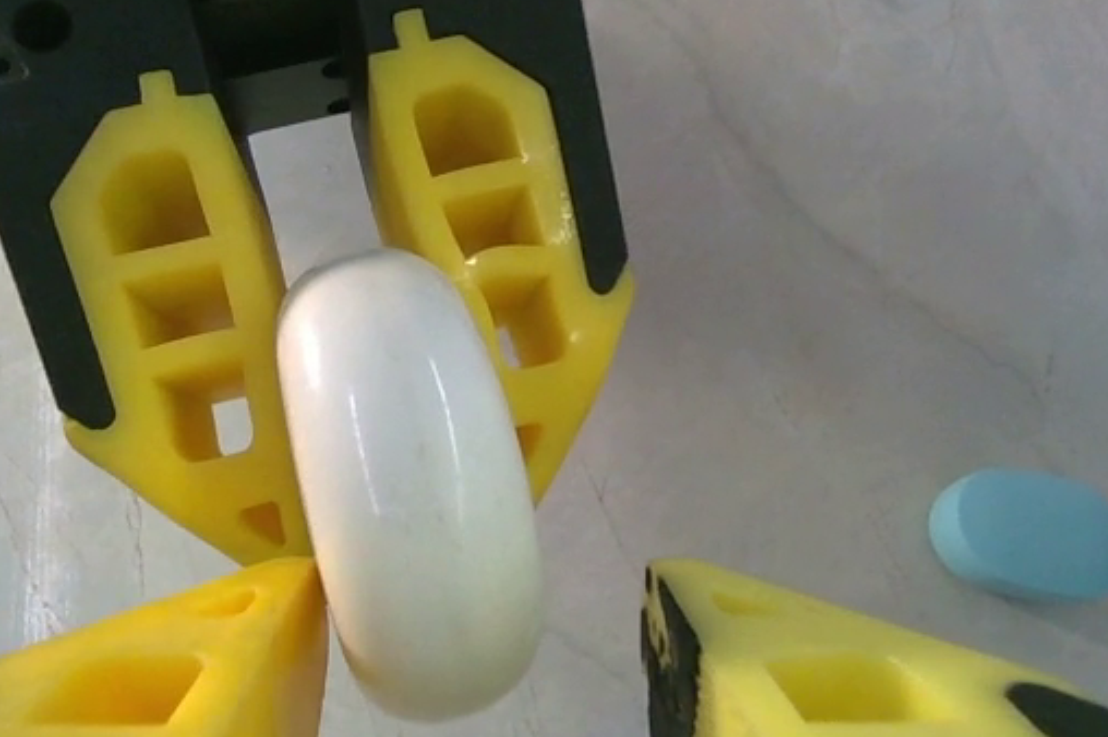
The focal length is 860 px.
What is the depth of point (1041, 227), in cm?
37.1
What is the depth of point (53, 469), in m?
0.301
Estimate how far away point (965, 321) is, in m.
0.348
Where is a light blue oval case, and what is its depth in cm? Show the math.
Pixel: (1028, 535)
Opposite edges: (1031, 472), (1031, 598)
Apparent size = 598 - 472 = 126 px
Physical size: about 4.2 cm
Depth = focal length * physical size / apparent size = 860 * 4.2 / 126 = 28.7 cm
